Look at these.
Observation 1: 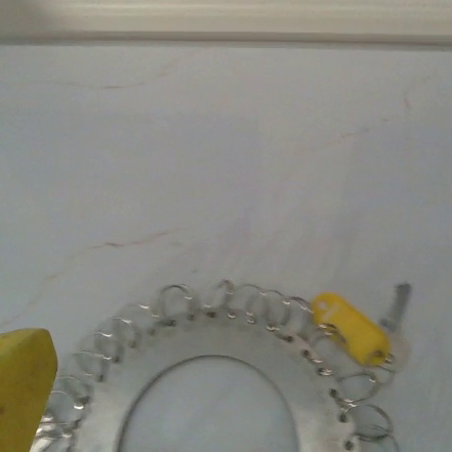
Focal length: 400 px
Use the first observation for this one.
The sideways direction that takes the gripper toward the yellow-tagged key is right.
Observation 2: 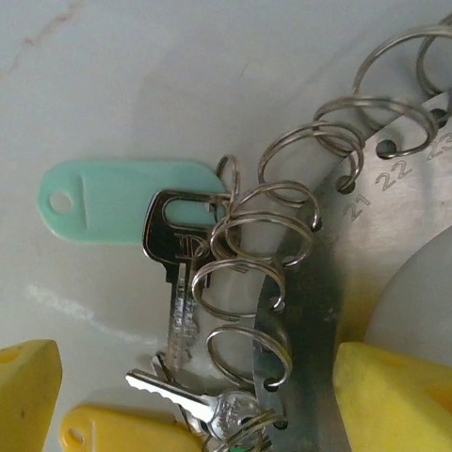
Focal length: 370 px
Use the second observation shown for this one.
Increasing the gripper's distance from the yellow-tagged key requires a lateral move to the right.
